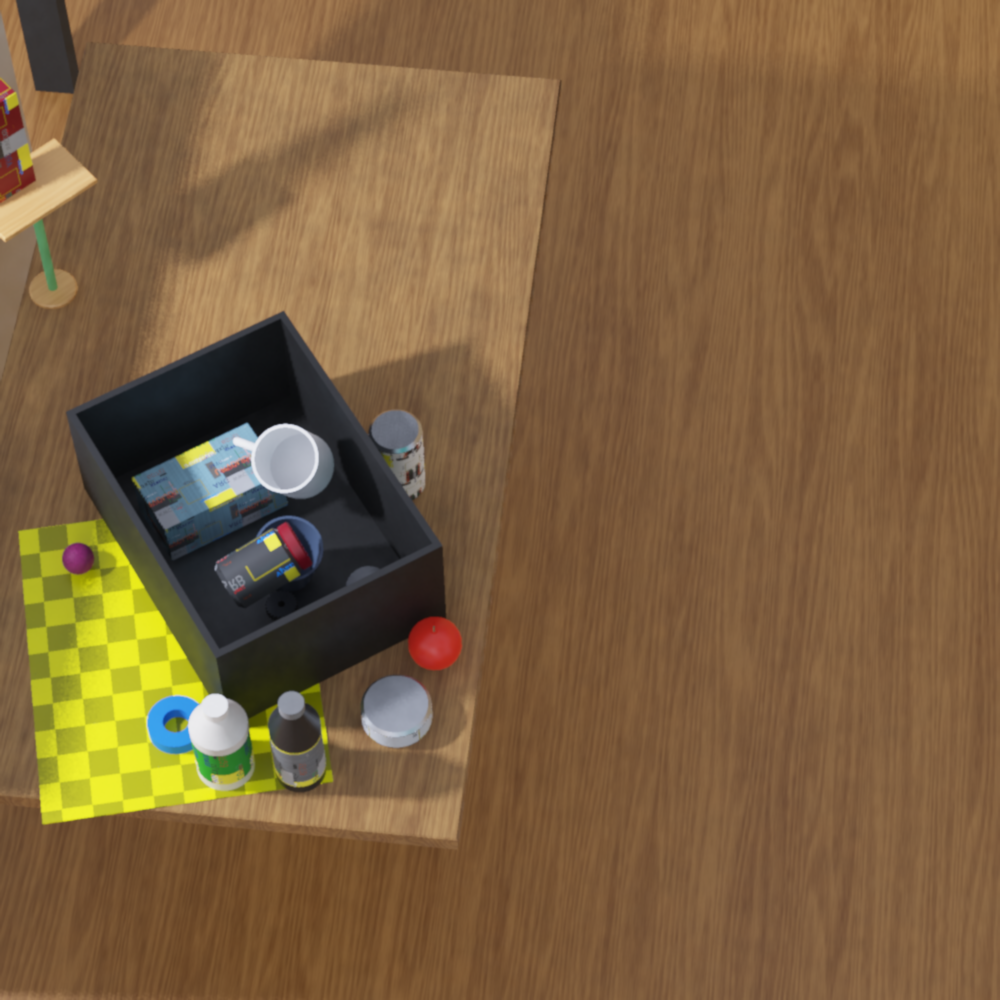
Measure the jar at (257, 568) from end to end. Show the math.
True size ≈ 10.2 cm
Edge pixels: (226, 588), (299, 543)
Apparent size = √((299 - 226)² + (588 - 543)²) = 86 px
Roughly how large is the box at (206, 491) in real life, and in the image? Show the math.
True size ≈ 14.5 cm
Edge pixels: (147, 521), (252, 470)
Apparent size = √((252 - 147)² + (521 - 470)²) = 117 px
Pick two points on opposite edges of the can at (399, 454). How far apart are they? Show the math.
True size ≈ 5.3 cm
Edge pixels: (387, 463), (422, 439)
Apparent size = √((422 - 387)² + (463 - 439)²) = 42 px
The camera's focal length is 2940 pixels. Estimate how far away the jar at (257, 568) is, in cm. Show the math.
Depth = focal length × true size / apparent size = 2940 × 10.2 / 86 = 348.7 cm
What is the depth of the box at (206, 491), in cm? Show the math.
Depth = focal length × true size / apparent size = 2940 × 14.5 / 117 = 364.4 cm
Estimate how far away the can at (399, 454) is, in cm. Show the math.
Depth = focal length × true size / apparent size = 2940 × 5.3 / 42 = 371.0 cm
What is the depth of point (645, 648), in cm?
427.5
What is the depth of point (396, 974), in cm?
400.3
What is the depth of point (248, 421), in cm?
376.5
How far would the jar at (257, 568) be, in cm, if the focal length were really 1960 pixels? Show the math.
Depth = focal length × true size / apparent size = 1960 × 10.2 / 86 = 232.5 cm
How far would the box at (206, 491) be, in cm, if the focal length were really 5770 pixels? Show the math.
Depth = focal length × true size / apparent size = 5770 × 14.5 / 117 = 715.1 cm
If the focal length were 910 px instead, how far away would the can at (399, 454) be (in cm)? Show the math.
Depth = focal length × true size / apparent size = 910 × 5.3 / 42 = 114.8 cm
